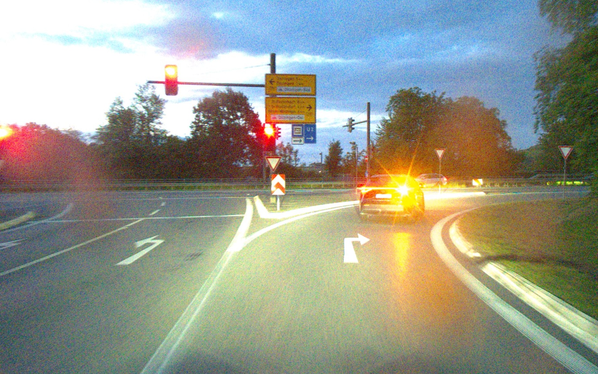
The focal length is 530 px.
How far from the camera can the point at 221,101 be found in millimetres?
65005

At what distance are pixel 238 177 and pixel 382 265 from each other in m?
55.4

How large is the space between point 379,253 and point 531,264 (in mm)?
3078

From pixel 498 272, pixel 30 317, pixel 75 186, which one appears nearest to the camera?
pixel 30 317

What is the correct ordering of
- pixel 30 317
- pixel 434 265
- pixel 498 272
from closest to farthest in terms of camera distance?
pixel 30 317 → pixel 498 272 → pixel 434 265

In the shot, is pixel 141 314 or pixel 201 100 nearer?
pixel 141 314

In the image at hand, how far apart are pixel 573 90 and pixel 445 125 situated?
5872 cm

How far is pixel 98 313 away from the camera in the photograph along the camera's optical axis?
637 centimetres

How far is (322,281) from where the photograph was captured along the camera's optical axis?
26.3ft

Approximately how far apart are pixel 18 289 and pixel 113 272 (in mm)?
1526

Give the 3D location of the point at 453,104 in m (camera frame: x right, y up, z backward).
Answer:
(22.61, 11.50, -77.08)

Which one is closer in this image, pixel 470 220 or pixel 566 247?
pixel 566 247

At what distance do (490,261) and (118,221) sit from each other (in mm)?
14207

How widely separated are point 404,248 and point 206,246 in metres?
4.49

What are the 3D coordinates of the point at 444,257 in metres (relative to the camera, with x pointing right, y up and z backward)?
(2.92, -1.35, -10.64)

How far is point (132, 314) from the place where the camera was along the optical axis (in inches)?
242

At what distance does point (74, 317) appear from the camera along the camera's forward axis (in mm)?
6188

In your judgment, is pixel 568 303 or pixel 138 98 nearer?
pixel 568 303

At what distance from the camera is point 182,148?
63433mm

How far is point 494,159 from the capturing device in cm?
7202

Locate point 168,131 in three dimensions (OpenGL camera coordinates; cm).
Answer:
(-1585, 639, -6448)

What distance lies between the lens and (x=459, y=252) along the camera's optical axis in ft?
37.2

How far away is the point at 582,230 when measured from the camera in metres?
14.6
